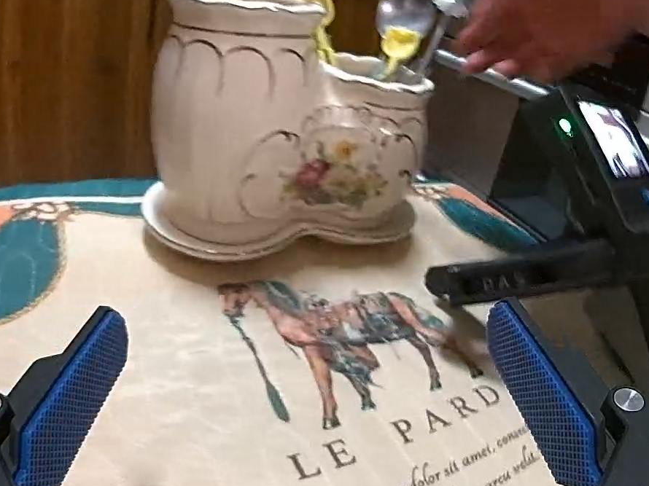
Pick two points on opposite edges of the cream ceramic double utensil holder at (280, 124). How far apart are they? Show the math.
True size ~ 15.8 cm
Edge pixels: (151, 116), (424, 146)
Size in the image = sqrt((424 - 151)**2 + (146 - 116)**2) = 275 px
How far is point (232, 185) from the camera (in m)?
0.23
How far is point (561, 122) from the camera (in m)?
0.20
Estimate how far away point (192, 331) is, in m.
0.21
